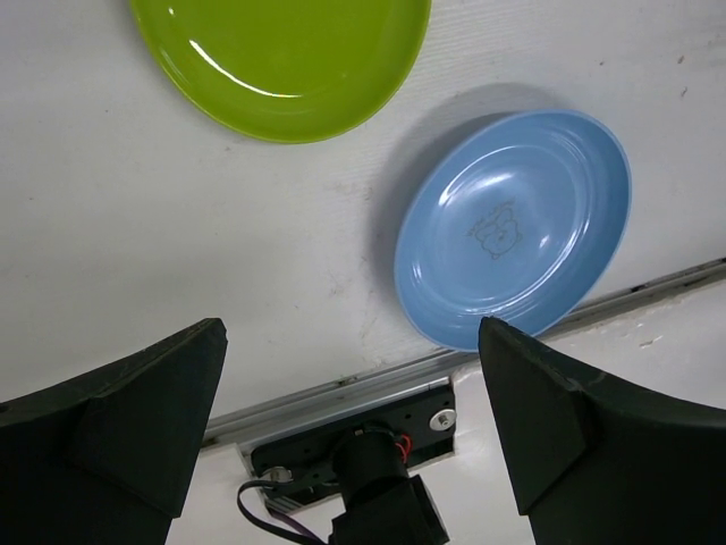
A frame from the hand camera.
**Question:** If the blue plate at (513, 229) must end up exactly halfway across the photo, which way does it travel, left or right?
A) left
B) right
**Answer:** A

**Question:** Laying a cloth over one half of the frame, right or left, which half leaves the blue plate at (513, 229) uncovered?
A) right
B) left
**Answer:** B

